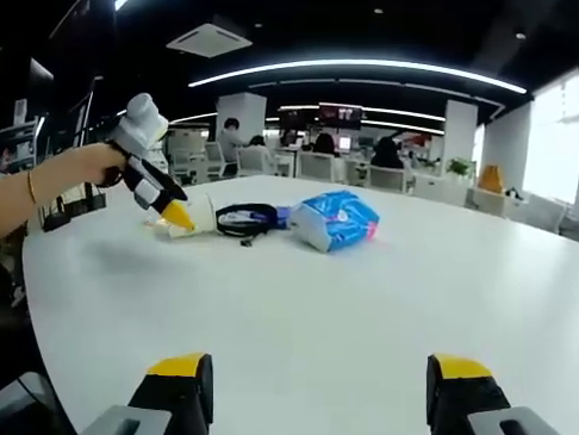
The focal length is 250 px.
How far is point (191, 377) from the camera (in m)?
0.08
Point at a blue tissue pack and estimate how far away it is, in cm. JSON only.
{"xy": [332, 221], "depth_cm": 40.2}
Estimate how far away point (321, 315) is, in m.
0.25
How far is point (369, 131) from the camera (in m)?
5.04
